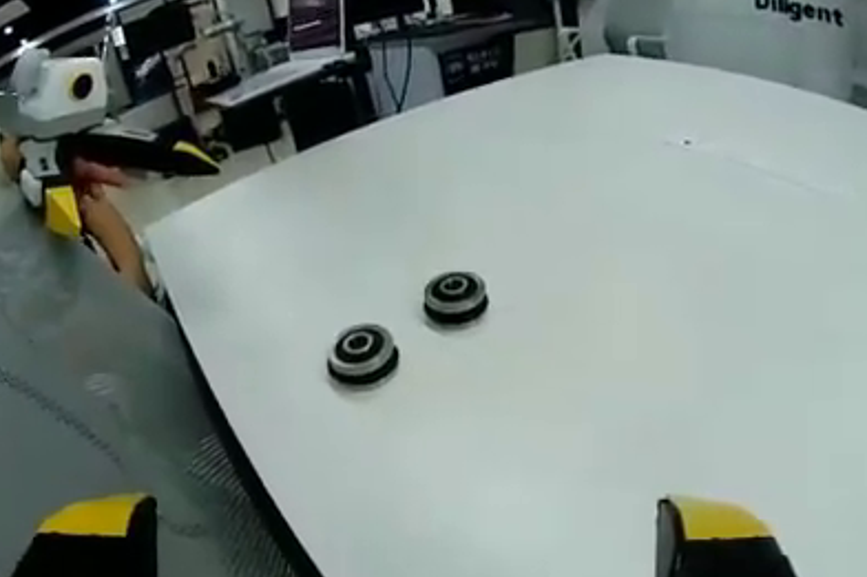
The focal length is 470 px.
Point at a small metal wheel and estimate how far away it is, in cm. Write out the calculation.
Location: (361, 354)
Edges: (330, 355), (397, 355)
Apparent span = 397 − 330 = 67 px
Real span ≈ 4.1 cm
Depth = focal length × real span ÷ apparent span = 470 × 4.1 ÷ 67 = 28.8 cm
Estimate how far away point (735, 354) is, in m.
0.228
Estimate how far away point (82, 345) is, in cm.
27.0
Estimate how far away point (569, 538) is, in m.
0.175
